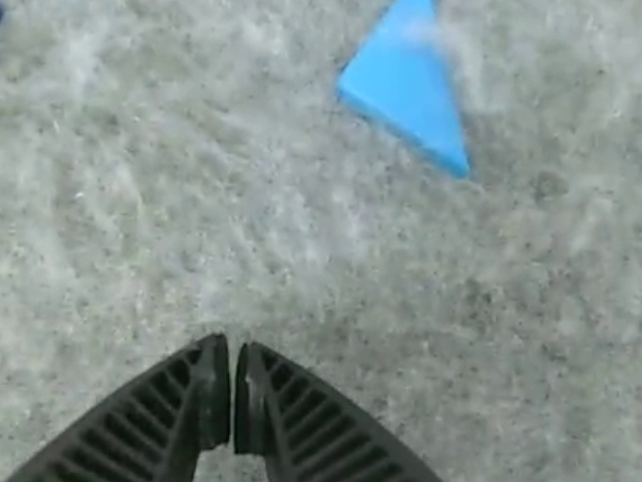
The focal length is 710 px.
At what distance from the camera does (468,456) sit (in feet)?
0.52

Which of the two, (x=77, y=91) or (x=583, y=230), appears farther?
(x=583, y=230)

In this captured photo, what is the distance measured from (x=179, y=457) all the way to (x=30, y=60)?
0.306ft

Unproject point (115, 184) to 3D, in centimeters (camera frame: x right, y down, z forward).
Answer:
(-4.4, -1.2, 14.9)

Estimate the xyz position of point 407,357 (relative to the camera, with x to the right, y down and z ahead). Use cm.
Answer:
(1.9, 2.6, 15.7)

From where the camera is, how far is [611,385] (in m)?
0.17

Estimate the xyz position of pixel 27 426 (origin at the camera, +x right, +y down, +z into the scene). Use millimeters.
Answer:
(-58, 37, 138)

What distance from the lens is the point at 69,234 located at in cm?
14.5

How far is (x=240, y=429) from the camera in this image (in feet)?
0.40

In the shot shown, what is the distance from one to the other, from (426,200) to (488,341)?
35 millimetres

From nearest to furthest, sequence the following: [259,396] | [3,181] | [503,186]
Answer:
[259,396] < [3,181] < [503,186]

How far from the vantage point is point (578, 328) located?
0.550 ft

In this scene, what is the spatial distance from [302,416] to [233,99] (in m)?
0.08

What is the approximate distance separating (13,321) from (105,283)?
19 millimetres

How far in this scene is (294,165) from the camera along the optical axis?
0.16m

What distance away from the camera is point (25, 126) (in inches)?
5.76

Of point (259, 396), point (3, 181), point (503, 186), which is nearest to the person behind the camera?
point (259, 396)

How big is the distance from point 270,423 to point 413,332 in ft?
0.19

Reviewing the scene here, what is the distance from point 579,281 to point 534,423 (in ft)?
0.11

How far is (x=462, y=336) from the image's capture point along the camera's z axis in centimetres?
16.1

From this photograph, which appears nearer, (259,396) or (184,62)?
(259,396)

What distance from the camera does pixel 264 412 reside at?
11.5cm

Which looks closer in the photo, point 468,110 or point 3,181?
point 3,181
